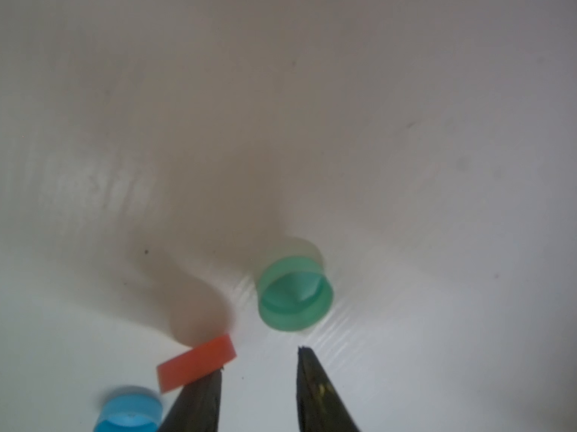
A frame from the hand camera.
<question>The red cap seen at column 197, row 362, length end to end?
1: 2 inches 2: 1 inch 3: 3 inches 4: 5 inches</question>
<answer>2</answer>
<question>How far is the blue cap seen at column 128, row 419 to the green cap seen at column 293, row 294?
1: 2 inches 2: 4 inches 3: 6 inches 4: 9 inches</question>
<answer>2</answer>
